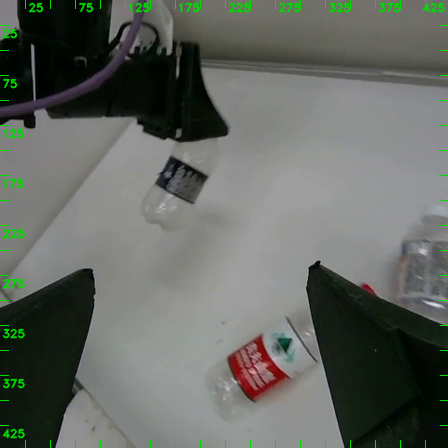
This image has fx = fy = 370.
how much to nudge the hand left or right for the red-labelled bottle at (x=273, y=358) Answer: Right: 0.072 metres
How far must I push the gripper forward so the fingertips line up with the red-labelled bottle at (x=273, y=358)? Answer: ~0.071 metres
